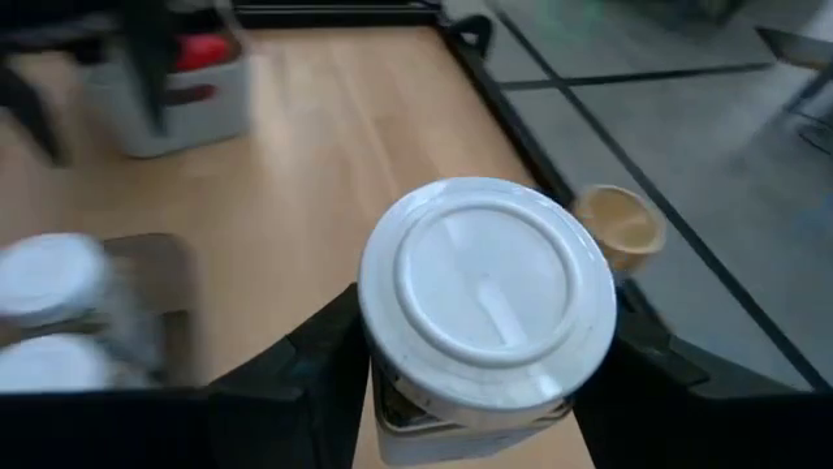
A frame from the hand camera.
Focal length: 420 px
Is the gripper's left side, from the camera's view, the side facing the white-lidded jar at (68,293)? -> yes
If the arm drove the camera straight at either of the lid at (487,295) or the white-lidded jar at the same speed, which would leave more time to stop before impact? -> the white-lidded jar
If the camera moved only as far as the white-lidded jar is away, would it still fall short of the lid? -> no
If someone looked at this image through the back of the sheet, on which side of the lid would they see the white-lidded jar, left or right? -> right
